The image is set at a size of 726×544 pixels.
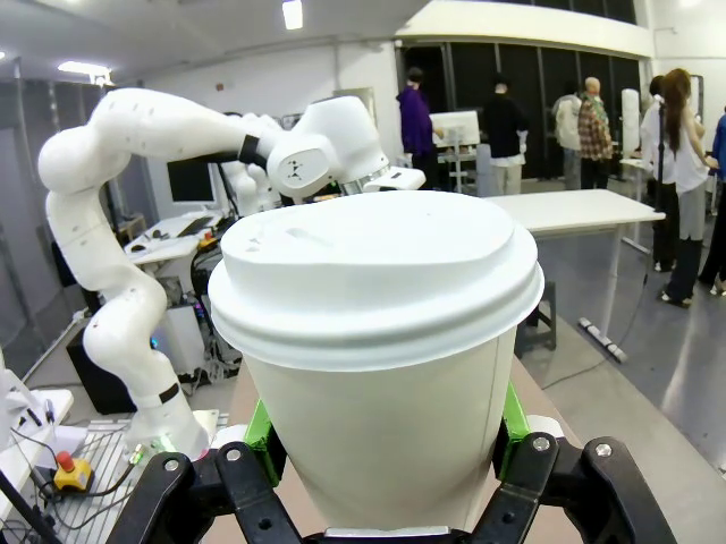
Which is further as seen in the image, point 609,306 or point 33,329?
point 33,329

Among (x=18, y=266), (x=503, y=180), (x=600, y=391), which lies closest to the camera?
(x=600, y=391)

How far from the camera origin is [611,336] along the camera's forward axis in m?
2.30

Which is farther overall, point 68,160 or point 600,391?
point 600,391

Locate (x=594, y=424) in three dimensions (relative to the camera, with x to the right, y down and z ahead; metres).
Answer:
(1.102, 0.677, 1.670)

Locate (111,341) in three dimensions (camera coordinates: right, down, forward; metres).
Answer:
(-0.447, 0.106, 0.638)

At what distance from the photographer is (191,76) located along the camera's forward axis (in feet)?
17.71

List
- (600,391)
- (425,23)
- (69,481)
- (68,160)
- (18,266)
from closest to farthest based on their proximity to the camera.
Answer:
(68,160), (69,481), (600,391), (18,266), (425,23)

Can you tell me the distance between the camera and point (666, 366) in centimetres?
190.7

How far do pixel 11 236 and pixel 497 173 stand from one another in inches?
189.74

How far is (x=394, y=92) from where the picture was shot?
594.8cm

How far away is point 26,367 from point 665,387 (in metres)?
4.41

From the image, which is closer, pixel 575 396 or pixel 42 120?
pixel 575 396

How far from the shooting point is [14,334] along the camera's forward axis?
2.45m

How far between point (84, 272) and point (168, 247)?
5.621 ft

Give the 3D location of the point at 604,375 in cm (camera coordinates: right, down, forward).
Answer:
(133.4, 51.9, 198.0)

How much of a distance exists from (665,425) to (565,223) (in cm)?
111.1

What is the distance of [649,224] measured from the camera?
4.00m

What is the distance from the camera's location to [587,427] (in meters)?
1.67

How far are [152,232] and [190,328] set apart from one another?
2.736 feet

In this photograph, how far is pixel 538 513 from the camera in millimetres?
474

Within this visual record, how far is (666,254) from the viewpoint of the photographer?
2.90m

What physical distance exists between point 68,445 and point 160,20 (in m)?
3.75
